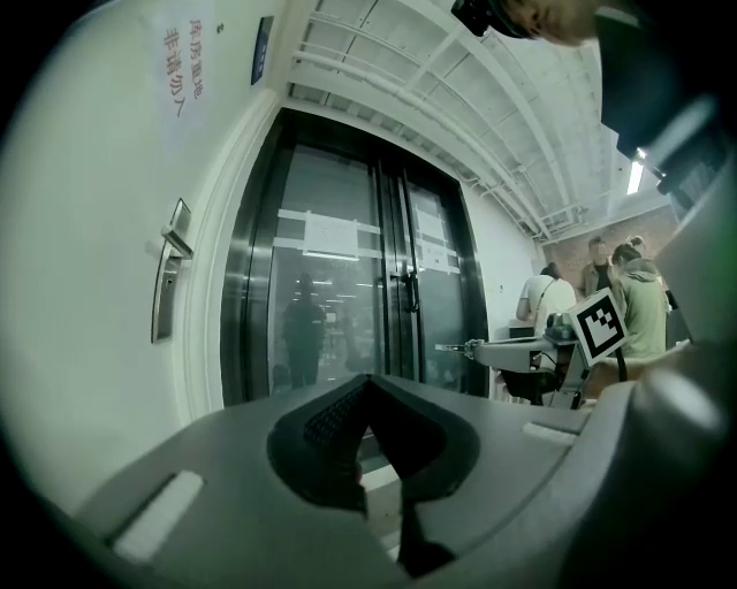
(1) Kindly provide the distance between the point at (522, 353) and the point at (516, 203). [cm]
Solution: 287.6 centimetres.
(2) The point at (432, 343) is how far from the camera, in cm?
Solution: 117.3 centimetres.
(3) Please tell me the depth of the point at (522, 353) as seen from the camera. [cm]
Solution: 15.7 centimetres.
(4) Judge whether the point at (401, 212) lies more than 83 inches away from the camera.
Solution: No.
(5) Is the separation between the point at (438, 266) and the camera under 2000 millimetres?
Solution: Yes.
